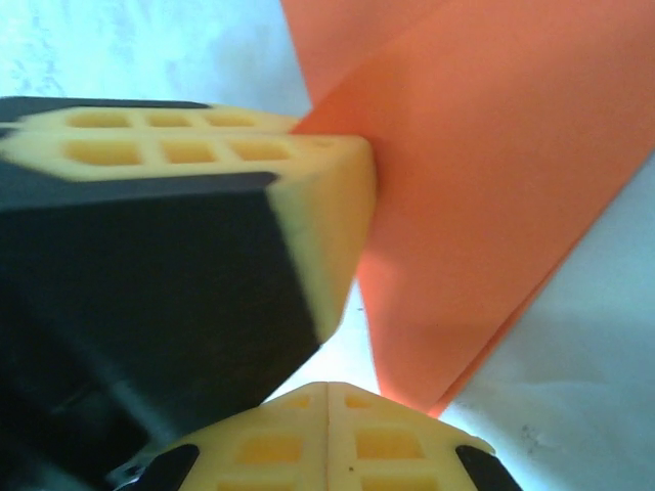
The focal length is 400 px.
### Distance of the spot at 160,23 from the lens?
14.2cm

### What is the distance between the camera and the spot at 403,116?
8.3cm

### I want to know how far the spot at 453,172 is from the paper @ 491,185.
0.8cm

